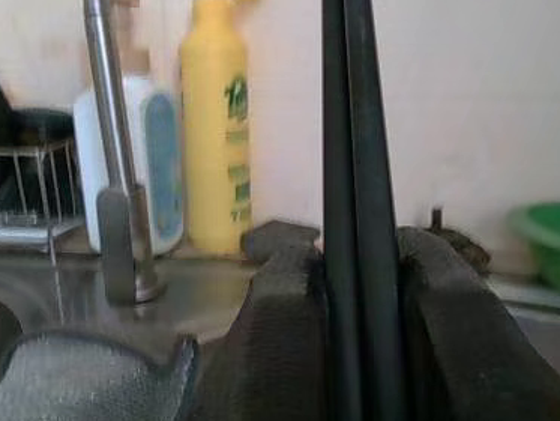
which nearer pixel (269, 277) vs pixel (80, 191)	Pixel (269, 277).
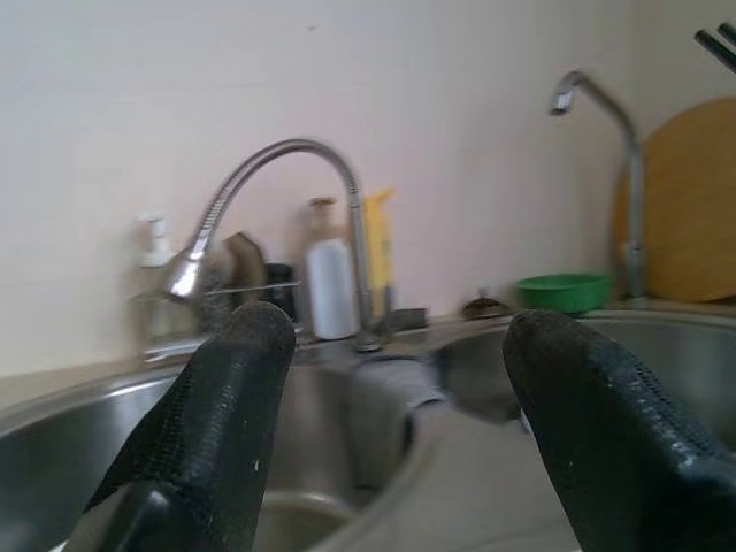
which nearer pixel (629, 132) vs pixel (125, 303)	Pixel (125, 303).
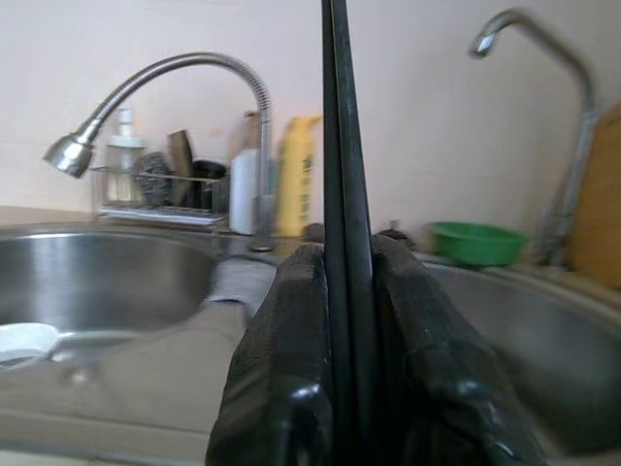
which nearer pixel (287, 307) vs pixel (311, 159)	Pixel (287, 307).
